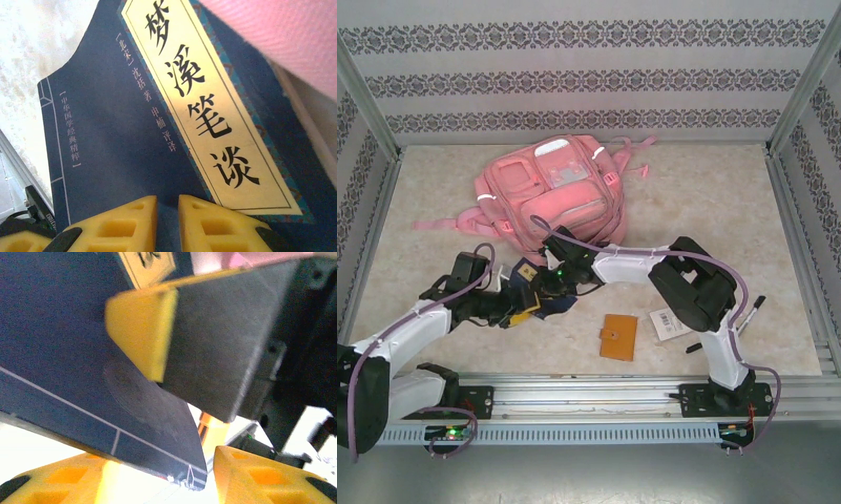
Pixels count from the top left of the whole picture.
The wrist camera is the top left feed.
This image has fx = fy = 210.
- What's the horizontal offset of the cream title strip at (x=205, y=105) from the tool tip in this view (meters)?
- 0.012 meters right
